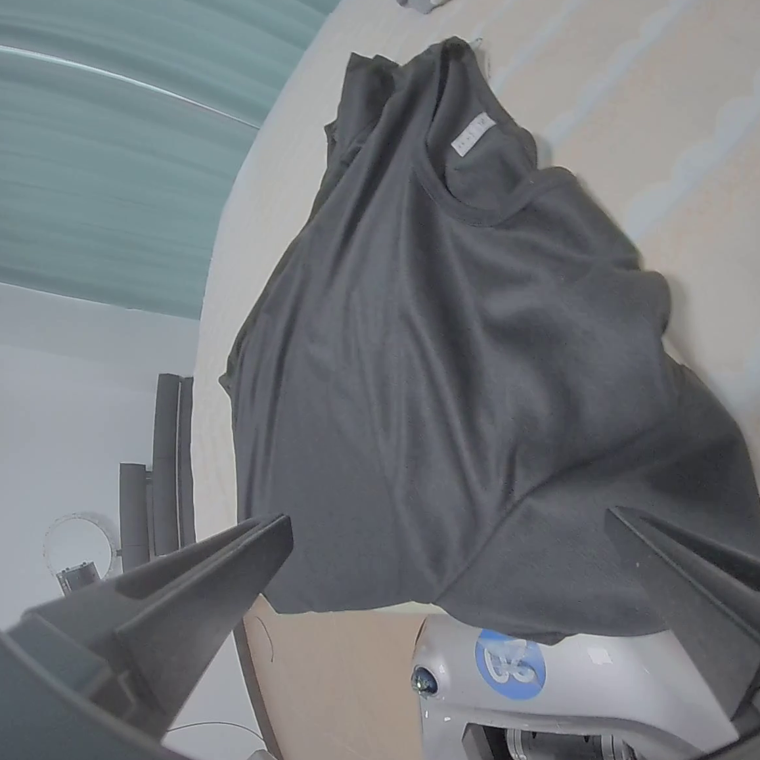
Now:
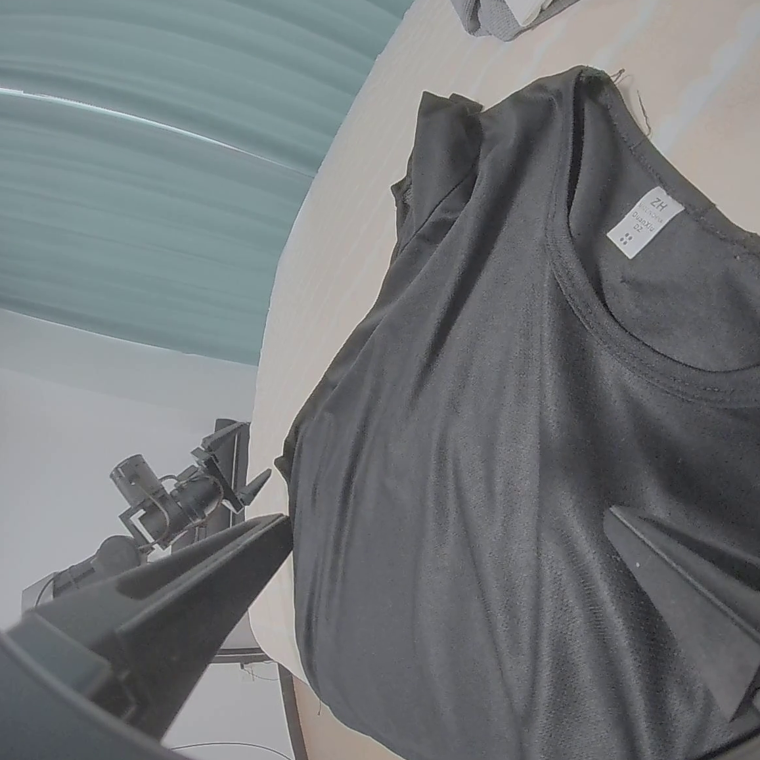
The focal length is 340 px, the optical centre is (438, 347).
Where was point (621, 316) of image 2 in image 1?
[451, 189]
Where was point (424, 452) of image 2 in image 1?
[335, 312]
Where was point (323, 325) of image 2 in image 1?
[264, 251]
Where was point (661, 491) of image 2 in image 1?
[465, 282]
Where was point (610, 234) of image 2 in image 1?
[453, 143]
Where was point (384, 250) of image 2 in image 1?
[317, 179]
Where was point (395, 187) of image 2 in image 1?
[327, 127]
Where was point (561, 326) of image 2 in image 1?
[419, 201]
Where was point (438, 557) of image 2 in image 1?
[341, 385]
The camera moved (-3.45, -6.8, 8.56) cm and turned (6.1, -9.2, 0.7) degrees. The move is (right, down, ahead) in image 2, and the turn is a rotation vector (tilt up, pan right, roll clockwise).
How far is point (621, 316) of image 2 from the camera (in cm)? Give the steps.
Same point in image 1: (451, 189)
Lens distortion: too large to triangulate
Depth ≈ 13.2 cm
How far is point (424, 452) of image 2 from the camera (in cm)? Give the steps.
Same point in image 1: (335, 312)
Lens distortion: small
Without the rotation = (335, 312) rotated by (-6.1, 9.2, -0.7) degrees = (393, 350)
Parallax in y = 350 − 452 = -102 px
Pixels from centre = 350 − 347 = 3 px
Depth = (focal length × move down − pixels from centre × move ahead) / parallax = (340 × (-6.8) − 3 × 8.56) / (-102) = (-2312 − 25.68) / (-102) = -2337.68 / (-102) = 22.9 cm
